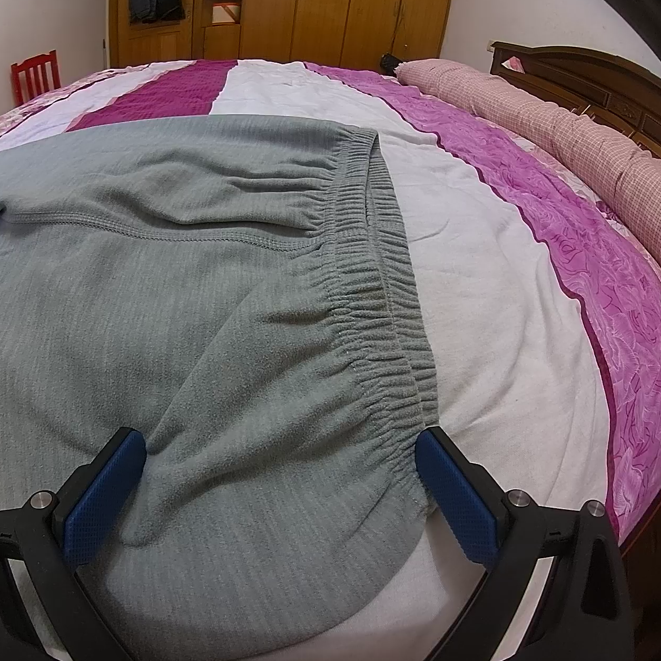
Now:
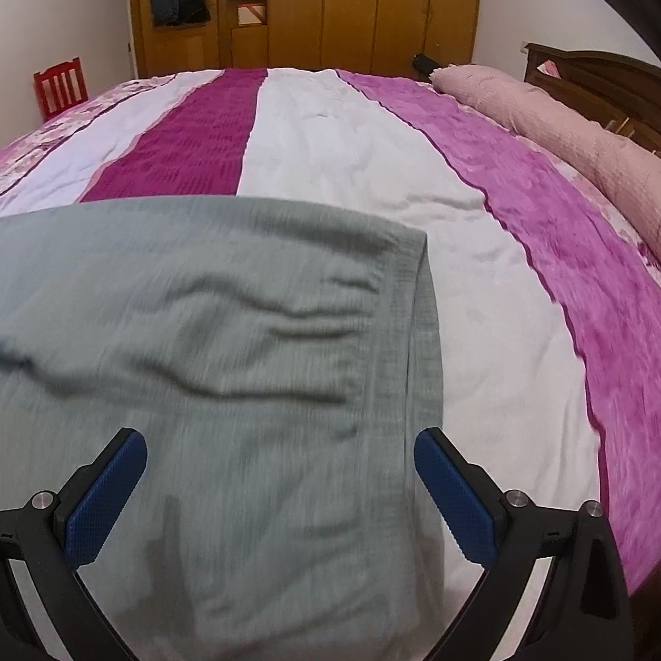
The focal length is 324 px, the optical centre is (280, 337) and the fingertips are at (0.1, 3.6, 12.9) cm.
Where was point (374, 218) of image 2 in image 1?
[330, 121]
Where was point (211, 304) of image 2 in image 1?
[179, 168]
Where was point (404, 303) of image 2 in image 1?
[359, 172]
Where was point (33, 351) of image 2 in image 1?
[4, 198]
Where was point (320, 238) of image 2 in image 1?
[280, 139]
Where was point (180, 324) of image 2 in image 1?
[148, 173]
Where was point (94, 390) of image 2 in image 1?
[58, 218]
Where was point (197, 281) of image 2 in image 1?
[166, 155]
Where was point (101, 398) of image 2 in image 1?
[65, 223]
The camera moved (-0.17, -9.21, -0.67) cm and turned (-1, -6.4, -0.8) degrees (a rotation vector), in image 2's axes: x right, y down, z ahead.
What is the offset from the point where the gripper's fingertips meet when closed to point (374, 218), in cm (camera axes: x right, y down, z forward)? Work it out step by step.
Match in image 1: (330, 121)
Lens distortion: too large to triangulate
Estimated depth: about 21.7 cm
Right of the camera: about 6.9 cm
Down from the camera: about -8.6 cm
From the fingertips = (right, down, depth) - fingertips = (6.9, -8.6, 21.7) - (0.1, 3.6, 12.9) = (6.8, -12.2, 8.8) cm
Between the fingers? no
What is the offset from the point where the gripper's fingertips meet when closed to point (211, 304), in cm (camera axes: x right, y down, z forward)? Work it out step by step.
Match in image 1: (179, 168)
Lens distortion: too large to triangulate
Estimated depth: about 18.8 cm
Right of the camera = (x - centre x) * depth / focal length = (211 - 280) * 18.8 / 324 = -4.0 cm
Down from the camera = (y - centre y) * depth / focal length = (304 - 337) * 18.8 / 324 = -1.9 cm
From the fingertips = (right, down, depth) - fingertips = (-4.0, -1.9, 18.8) - (0.1, 3.6, 12.9) = (-4.1, -5.5, 5.9) cm
Between the fingers? no
